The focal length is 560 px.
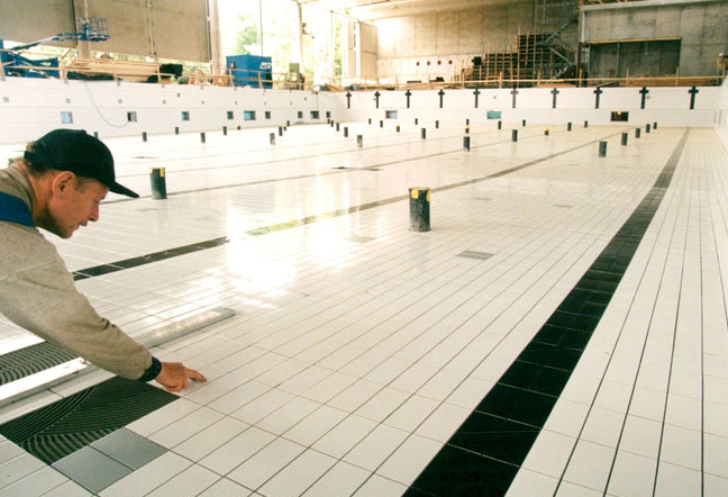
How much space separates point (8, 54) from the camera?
63.8 feet

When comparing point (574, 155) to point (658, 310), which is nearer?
point (658, 310)

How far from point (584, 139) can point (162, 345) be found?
18967mm

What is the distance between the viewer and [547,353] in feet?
10.5

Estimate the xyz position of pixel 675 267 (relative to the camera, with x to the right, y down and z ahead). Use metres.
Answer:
(2.78, 0.17, 4.80)

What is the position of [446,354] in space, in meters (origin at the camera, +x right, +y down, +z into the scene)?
(0.48, 0.62, 3.20)

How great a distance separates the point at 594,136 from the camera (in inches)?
829

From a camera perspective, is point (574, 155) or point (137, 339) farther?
point (574, 155)

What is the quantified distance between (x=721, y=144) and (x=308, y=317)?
1862 cm

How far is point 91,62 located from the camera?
849 inches

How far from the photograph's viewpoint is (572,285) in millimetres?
4398

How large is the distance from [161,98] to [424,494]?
24.4 m

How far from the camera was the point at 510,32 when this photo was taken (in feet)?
126

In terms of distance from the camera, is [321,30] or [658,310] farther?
[321,30]

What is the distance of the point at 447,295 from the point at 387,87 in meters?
34.8

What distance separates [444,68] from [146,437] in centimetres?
4206

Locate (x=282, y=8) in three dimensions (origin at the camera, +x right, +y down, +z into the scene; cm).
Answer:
(-674, -2003, 4676)

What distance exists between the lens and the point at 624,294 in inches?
164

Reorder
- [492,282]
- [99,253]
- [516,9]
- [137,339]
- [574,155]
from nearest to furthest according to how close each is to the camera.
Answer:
[137,339], [492,282], [99,253], [574,155], [516,9]

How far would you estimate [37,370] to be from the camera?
10.4 feet

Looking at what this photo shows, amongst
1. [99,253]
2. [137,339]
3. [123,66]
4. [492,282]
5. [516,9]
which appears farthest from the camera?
[516,9]

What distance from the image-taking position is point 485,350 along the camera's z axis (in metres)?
3.25

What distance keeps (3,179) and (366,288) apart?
2.82 metres
